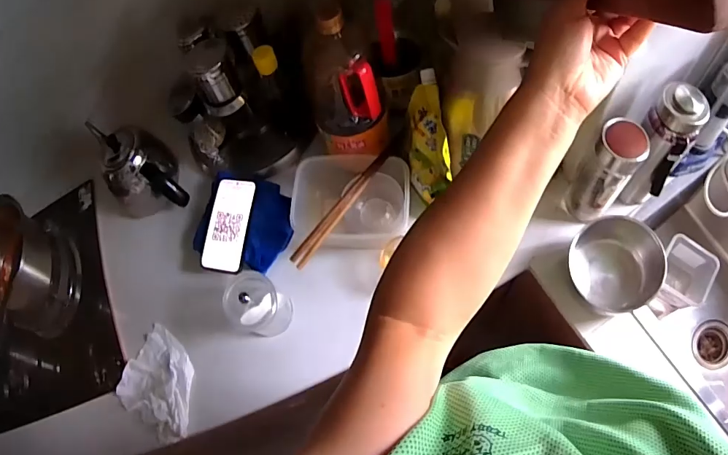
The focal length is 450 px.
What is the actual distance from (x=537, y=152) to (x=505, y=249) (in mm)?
77

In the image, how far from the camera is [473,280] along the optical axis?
319 mm

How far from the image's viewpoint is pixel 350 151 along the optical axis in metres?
0.651

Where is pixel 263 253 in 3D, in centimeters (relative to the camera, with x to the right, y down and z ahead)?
(-15.5, 4.3, 68.3)

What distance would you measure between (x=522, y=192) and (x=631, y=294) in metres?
0.409

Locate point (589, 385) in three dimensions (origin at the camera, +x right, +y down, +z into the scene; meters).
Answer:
(0.191, 0.155, 0.360)

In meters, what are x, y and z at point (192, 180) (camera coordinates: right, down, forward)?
(-0.311, -0.066, 0.765)

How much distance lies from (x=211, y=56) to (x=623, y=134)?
60.1cm

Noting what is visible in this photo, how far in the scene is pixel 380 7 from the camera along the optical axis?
22.00 inches

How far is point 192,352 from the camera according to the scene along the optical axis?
0.658 meters

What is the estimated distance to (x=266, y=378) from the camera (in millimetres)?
626

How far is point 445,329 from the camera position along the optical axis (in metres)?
0.329

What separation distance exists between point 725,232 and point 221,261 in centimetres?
100.5

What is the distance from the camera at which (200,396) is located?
2.062 ft

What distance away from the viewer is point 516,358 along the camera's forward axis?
468 mm

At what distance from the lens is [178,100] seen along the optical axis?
2.146ft
